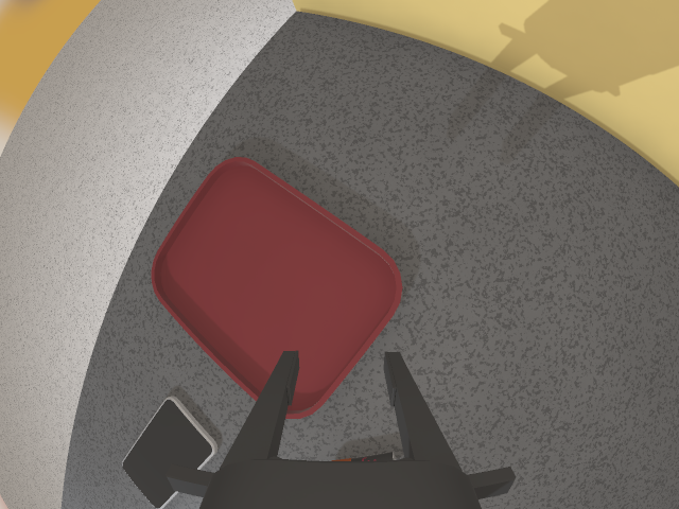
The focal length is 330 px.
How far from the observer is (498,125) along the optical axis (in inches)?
9.64

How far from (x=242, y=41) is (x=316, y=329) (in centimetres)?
191.5

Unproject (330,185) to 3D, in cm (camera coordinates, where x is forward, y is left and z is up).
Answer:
(26.5, 0.8, 5.7)

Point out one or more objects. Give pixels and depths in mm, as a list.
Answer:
- phone [167,448]: 249 mm
- tray [274,282]: 258 mm

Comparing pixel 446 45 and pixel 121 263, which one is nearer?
pixel 446 45

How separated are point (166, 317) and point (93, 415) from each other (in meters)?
0.19

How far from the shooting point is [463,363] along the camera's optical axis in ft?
0.73

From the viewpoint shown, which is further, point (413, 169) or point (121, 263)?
point (121, 263)

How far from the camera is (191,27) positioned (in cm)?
170.4

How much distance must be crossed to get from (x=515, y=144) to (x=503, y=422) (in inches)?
8.97

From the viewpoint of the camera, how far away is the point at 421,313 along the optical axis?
23.4 cm

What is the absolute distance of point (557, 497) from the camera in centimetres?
18.0

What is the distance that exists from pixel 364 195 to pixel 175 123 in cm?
171.1

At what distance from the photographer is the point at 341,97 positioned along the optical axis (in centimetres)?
27.9

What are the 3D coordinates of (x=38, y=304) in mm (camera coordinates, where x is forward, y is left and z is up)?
(1614, 2161, -359)

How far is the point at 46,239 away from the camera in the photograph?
1687 millimetres

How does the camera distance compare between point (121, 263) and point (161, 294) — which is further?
point (121, 263)

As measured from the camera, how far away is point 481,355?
0.22 metres
